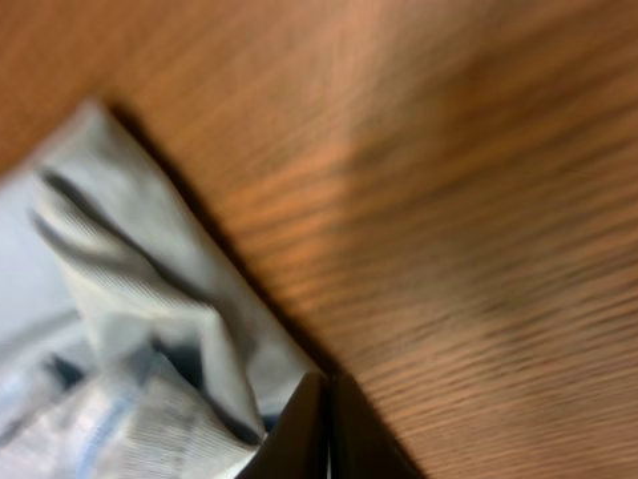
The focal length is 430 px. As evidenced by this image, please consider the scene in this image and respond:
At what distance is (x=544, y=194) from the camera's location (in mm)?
123

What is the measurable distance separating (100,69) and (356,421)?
0.134 m

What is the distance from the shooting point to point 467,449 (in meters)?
0.166

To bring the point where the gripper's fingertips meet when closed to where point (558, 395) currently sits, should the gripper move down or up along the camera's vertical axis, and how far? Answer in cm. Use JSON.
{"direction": "down", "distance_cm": 2.0}

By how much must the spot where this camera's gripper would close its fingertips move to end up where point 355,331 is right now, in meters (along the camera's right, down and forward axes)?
(0.012, -0.001, 0.062)

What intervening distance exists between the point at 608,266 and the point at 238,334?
0.123m

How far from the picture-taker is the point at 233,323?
0.157 meters

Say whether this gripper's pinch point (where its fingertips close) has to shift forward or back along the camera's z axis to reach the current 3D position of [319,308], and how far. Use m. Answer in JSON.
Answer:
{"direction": "forward", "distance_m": 0.061}

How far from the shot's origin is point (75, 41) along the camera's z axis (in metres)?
0.138

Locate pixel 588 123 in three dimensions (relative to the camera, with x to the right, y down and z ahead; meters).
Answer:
(0.072, -0.031, 0.113)

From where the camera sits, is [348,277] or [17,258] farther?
[17,258]

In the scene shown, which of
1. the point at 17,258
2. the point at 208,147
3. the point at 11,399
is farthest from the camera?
the point at 11,399

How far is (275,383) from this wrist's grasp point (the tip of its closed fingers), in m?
0.071

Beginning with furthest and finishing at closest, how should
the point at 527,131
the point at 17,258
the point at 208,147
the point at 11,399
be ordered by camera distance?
the point at 11,399 > the point at 17,258 > the point at 208,147 > the point at 527,131

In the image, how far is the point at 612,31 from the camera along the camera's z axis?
104 mm

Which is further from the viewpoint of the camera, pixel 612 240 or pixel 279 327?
pixel 279 327

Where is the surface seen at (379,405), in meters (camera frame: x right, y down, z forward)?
(0.024, 0.064, 0.167)

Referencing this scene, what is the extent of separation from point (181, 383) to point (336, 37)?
13.1cm

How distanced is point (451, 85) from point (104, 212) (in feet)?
0.399

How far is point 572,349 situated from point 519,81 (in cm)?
8.8

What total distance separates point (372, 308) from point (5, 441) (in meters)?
0.207

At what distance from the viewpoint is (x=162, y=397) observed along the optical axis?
163 mm

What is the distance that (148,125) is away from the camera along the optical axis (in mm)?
143

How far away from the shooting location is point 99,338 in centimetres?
16.7

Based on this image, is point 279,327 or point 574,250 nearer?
point 574,250

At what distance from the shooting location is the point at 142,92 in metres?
0.139

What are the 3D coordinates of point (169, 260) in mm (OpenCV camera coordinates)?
(-53, 7, 153)
